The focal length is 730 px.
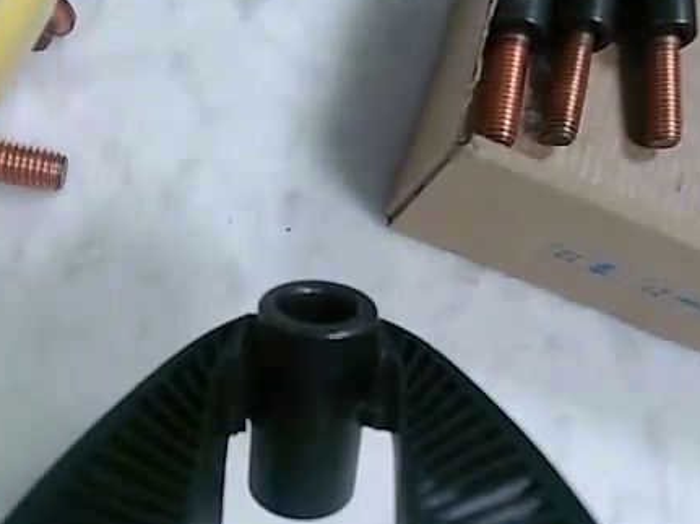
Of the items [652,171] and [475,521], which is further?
[652,171]

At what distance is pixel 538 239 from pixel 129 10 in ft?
0.401

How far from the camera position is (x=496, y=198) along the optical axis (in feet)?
0.486

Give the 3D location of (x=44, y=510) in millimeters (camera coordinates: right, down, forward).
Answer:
(-36, 30, 88)

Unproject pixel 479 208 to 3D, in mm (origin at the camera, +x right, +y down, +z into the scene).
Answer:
(28, -11, 154)

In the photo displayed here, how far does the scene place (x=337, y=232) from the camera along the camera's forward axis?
185 millimetres

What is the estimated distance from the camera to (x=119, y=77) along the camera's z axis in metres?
0.188

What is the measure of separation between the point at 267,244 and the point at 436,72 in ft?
0.224

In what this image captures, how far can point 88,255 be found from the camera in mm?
172

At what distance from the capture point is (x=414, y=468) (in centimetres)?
9.5

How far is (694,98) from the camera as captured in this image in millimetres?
216

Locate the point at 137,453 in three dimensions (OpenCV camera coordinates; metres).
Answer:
(-0.028, 0.025, 0.098)

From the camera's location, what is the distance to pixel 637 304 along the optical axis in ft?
0.578

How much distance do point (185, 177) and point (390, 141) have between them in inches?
2.15

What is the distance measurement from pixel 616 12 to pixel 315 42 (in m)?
0.082

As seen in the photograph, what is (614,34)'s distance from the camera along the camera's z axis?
21.3 cm

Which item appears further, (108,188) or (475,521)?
(108,188)

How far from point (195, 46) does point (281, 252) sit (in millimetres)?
62

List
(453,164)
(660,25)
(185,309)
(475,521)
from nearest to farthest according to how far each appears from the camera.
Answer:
(475,521)
(453,164)
(185,309)
(660,25)

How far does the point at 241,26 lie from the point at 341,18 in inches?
1.12

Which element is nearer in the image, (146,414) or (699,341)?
(146,414)

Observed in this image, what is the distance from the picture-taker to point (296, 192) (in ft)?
0.613

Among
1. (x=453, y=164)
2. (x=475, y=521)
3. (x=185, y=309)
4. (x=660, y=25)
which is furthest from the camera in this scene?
(x=660, y=25)
